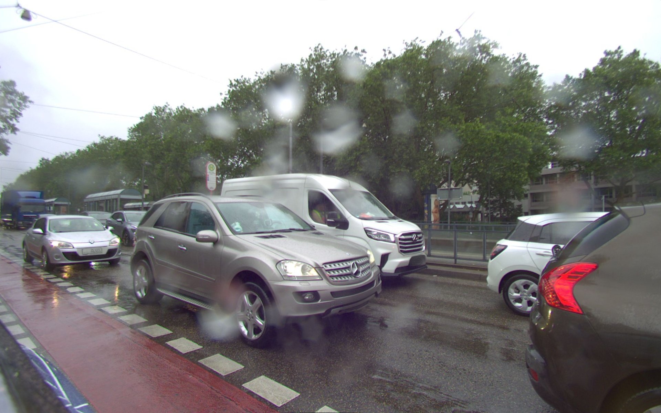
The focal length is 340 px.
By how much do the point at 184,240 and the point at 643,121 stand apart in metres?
51.9

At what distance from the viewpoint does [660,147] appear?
122 feet

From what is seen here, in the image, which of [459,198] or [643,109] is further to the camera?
[643,109]

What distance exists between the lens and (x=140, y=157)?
2547 inches

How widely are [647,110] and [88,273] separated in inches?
1994

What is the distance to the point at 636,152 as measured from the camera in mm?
39723

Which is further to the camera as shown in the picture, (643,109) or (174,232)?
(643,109)

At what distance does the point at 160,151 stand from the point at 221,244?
5725 cm

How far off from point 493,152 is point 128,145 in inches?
2208

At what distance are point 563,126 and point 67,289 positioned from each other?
5153 cm

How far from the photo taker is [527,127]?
99.6ft

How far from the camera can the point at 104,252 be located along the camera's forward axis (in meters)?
9.49

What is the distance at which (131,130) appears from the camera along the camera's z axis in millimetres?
72039

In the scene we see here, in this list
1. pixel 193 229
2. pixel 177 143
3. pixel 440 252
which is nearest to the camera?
pixel 193 229

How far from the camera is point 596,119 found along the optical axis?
1627 inches

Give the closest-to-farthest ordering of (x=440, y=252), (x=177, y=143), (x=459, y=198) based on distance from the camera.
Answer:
(x=440, y=252), (x=459, y=198), (x=177, y=143)

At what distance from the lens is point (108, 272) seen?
9.08m

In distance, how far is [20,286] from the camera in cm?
714

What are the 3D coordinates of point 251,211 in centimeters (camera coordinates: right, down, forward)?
(-121, 9, 561)

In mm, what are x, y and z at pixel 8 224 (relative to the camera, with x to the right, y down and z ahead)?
(-32690, 1957, 35409)

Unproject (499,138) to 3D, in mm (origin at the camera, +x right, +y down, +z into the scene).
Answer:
(15302, -5721, 30133)

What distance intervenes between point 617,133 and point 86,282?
164 feet

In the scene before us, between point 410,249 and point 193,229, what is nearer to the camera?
point 193,229
